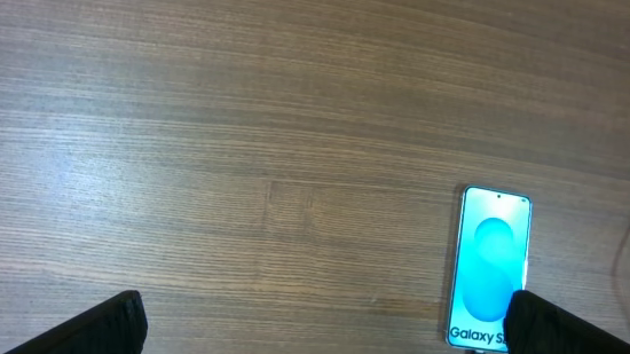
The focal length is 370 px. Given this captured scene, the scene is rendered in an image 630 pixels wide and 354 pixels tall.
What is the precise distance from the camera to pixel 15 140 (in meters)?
0.306

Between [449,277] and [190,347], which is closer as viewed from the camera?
[190,347]

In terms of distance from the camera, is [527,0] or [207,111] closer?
[207,111]

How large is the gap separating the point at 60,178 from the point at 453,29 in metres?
0.382

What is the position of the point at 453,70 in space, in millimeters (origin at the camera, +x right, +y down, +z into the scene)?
(137, -106, 363)

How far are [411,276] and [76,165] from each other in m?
0.301

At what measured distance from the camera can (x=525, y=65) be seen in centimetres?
37.5

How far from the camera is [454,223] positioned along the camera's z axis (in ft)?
1.128

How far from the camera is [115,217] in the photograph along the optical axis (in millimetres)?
308

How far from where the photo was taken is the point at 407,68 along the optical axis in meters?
0.358

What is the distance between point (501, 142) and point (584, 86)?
121 millimetres

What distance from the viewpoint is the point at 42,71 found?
31.5 centimetres

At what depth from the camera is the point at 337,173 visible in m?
0.336

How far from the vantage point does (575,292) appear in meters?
0.351

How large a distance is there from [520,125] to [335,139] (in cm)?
19.1

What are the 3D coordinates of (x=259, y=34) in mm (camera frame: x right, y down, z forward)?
(-51, -130, 343)

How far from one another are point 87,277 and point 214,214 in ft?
0.359

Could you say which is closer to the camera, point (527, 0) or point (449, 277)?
point (449, 277)

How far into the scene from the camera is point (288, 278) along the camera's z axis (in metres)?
0.319

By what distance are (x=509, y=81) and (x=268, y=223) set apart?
0.279m

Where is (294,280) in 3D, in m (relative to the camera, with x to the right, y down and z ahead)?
(-0.017, 0.089, 0.319)
